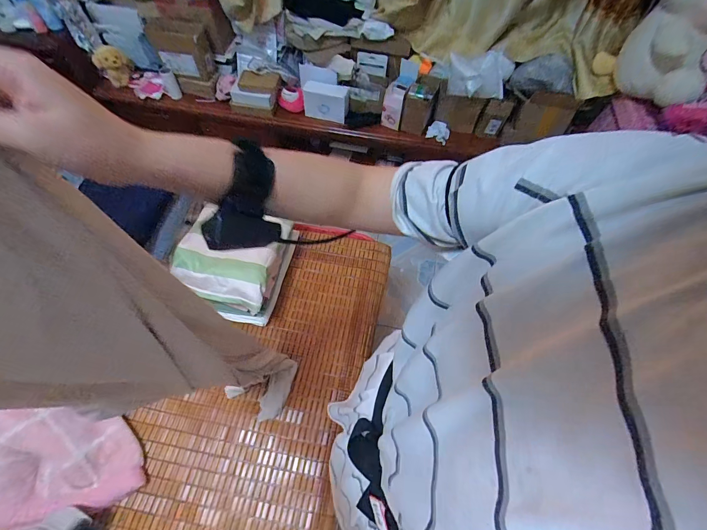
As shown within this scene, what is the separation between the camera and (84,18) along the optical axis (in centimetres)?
123.4

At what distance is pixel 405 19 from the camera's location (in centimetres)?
111.4

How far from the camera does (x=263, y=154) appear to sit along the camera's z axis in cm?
30.3

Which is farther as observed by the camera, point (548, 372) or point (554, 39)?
point (554, 39)

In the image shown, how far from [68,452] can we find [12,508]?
0.450ft

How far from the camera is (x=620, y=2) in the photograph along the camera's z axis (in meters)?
0.889

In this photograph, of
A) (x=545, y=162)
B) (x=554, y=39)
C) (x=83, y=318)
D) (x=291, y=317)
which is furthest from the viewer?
(x=554, y=39)

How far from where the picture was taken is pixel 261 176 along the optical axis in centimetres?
30.1

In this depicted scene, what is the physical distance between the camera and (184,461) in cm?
76.5

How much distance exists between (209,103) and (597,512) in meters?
1.557

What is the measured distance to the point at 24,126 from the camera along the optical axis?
0.192m

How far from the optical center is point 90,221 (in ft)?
0.920

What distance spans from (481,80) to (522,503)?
1152 millimetres

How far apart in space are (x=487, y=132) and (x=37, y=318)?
1.294 metres

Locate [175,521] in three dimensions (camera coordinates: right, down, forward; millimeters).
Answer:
(-382, 549, 704)

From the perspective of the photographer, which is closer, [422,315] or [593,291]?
[593,291]

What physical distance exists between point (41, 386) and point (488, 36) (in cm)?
132.1

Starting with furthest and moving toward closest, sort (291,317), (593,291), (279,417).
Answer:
(291,317)
(279,417)
(593,291)

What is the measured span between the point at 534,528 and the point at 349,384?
693 mm

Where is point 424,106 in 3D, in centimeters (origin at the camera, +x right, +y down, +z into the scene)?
(24.2, -53.9, 111.4)

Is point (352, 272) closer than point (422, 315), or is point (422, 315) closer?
point (422, 315)

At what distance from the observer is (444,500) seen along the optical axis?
23.1 cm

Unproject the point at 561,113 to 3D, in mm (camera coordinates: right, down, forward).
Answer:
(715, -520, 1128)
